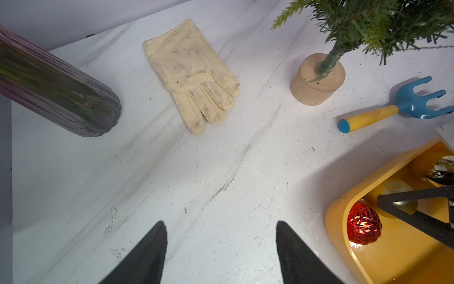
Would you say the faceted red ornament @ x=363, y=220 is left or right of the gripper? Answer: right
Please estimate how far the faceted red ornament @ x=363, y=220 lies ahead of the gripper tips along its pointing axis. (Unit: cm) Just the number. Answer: 9.0
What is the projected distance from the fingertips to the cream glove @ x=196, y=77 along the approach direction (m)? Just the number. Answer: 0.298
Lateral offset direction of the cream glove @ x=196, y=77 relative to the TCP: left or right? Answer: left
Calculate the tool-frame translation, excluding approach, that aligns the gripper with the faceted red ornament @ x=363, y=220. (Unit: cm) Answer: right by 19.7 and down by 10.8
